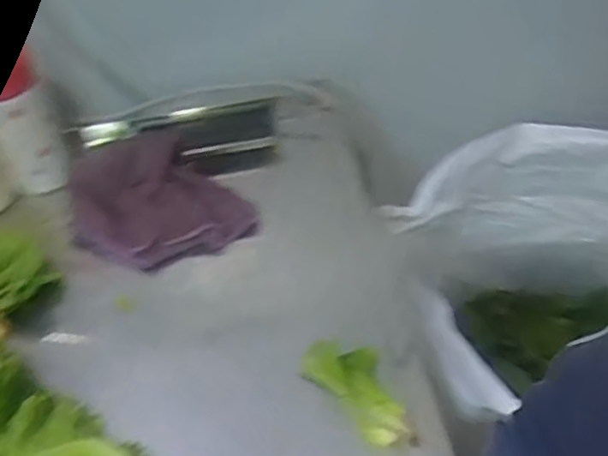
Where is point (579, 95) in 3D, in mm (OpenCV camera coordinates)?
(473, -227, 1109)

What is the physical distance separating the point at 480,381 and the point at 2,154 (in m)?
0.522

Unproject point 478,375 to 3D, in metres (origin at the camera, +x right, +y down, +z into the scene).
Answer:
(0.143, 0.121, 0.528)

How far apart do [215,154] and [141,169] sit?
0.106 m

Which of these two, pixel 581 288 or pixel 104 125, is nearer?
pixel 104 125

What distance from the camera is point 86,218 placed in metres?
0.642

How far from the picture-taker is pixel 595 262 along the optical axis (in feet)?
2.832

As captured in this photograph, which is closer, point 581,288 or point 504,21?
point 581,288

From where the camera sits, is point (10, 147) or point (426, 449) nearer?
point (426, 449)

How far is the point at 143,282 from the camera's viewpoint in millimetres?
634

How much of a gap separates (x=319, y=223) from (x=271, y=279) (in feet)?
0.241

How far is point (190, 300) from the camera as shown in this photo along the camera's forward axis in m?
0.632

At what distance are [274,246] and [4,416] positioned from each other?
280 mm

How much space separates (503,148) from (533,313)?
1.028 ft

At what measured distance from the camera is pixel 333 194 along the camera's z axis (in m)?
0.661

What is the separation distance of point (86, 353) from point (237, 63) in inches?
21.87

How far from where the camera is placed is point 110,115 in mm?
775

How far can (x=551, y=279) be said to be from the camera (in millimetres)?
908

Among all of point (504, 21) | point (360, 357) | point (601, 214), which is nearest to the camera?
point (360, 357)

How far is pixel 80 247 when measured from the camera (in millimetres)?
647

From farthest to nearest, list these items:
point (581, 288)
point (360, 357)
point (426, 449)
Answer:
point (581, 288) → point (360, 357) → point (426, 449)

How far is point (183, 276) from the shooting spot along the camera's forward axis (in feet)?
2.085

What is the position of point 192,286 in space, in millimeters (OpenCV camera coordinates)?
(-110, 58, 634)
